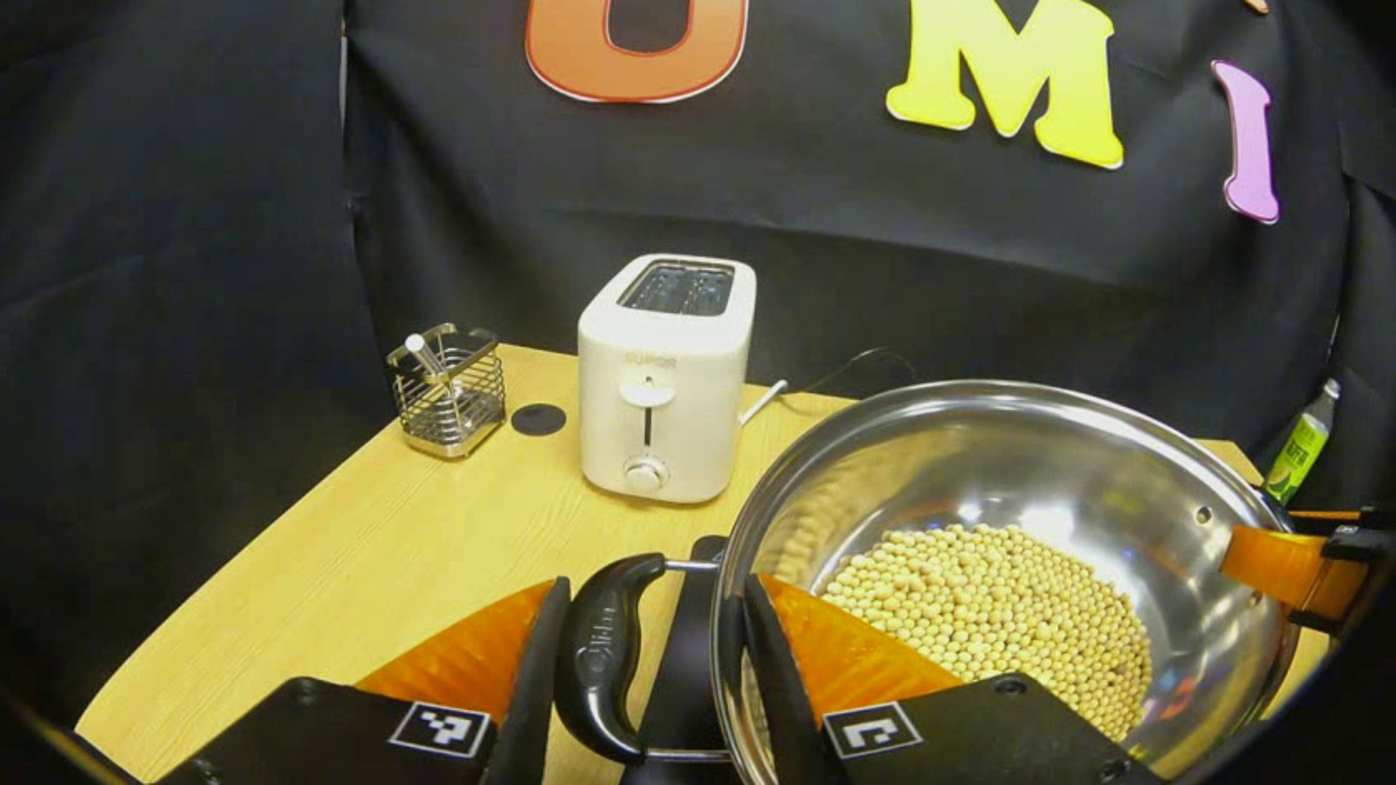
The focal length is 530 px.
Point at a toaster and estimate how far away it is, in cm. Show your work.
Position in the image: (665, 374)
Endpoints: (578, 369), (744, 386)
Size in the image = √((744 − 578)² + (386 − 369)²) = 167 px
Actual size ≈ 11.9 cm
Distance from the camera = focal length × actual size ÷ size in the image = 530 × 11.9 ÷ 167 = 37.8 cm
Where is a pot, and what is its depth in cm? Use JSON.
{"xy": [1027, 532], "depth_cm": 21.6}
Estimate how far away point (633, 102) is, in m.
0.612
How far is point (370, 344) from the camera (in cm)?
75.0
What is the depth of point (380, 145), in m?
0.663
